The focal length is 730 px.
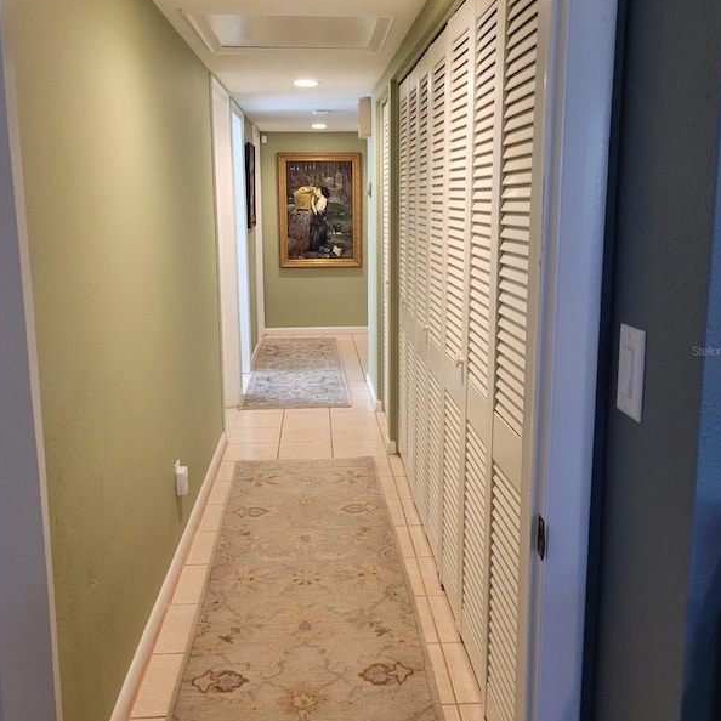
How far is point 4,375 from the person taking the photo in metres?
0.97

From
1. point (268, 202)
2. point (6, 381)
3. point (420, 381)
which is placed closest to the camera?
point (6, 381)

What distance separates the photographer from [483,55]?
76.2 inches

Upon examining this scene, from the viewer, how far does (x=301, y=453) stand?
14.2 feet

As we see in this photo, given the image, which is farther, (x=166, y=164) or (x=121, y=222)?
(x=166, y=164)

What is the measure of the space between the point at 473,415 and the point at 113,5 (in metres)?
1.59

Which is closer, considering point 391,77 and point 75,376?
point 75,376

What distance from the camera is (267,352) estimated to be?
23.4 ft

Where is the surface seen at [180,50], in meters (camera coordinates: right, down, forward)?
(-0.78, -1.34, 3.12)

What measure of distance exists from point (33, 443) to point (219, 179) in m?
4.14

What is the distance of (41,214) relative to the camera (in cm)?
151

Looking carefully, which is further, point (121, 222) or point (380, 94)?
point (380, 94)

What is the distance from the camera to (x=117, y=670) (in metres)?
2.05

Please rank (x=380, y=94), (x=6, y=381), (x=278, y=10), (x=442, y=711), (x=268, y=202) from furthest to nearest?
1. (x=268, y=202)
2. (x=380, y=94)
3. (x=278, y=10)
4. (x=442, y=711)
5. (x=6, y=381)

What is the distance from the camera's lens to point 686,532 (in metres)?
0.88

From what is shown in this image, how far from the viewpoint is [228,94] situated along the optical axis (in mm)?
4820

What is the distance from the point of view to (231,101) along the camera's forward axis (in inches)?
200

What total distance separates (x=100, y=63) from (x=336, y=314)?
20.3 ft

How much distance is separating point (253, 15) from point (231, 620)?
88.7 inches

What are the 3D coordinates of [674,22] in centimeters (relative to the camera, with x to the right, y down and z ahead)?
(38, -41, 88)

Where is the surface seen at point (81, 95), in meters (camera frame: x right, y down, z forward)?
(-0.69, -0.66, 1.79)

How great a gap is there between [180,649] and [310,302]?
5833 millimetres

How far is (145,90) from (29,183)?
3.83 feet
